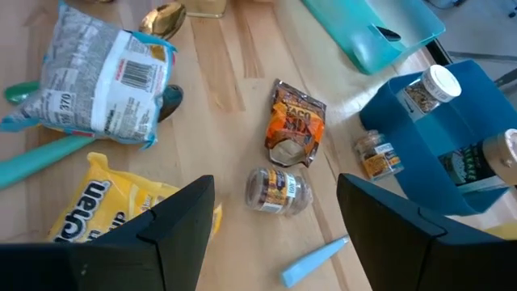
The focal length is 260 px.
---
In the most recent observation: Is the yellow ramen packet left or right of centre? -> left
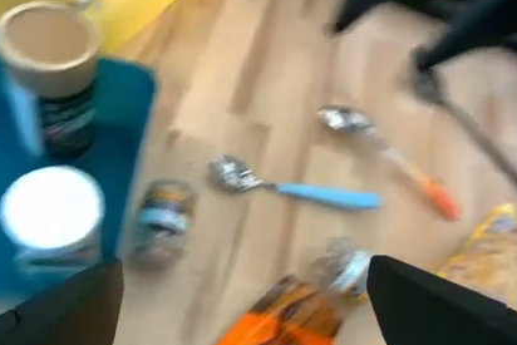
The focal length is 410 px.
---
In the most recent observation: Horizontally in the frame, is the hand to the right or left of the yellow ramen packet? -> left
